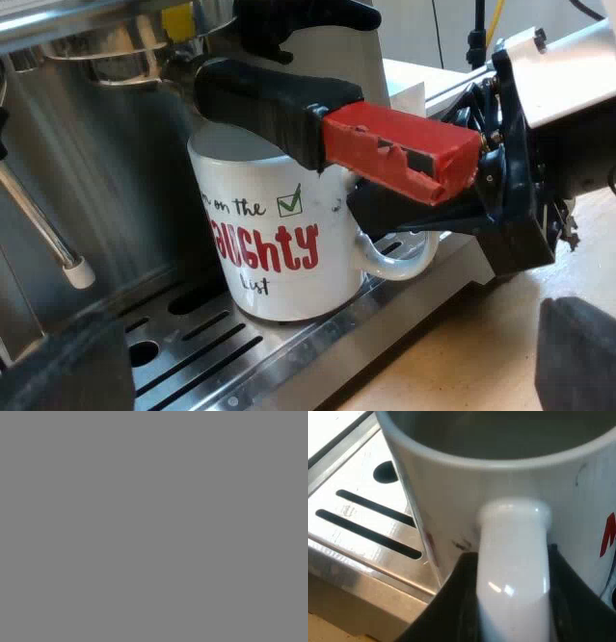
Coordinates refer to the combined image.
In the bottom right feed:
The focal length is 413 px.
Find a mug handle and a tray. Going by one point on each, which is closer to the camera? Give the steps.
Mug handle: pixel (513, 547), depth ≈ 9.8 cm
Tray: pixel (347, 486), depth ≈ 24.3 cm
Depths: 9.8 < 24.3
Closer to the camera: mug handle
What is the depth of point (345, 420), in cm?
29.2
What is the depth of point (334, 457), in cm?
26.3
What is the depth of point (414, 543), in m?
0.214
